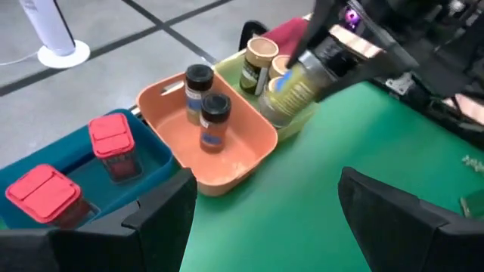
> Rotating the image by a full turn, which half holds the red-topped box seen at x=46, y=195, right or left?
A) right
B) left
B
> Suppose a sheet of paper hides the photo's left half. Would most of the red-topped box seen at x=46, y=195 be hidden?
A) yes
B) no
A
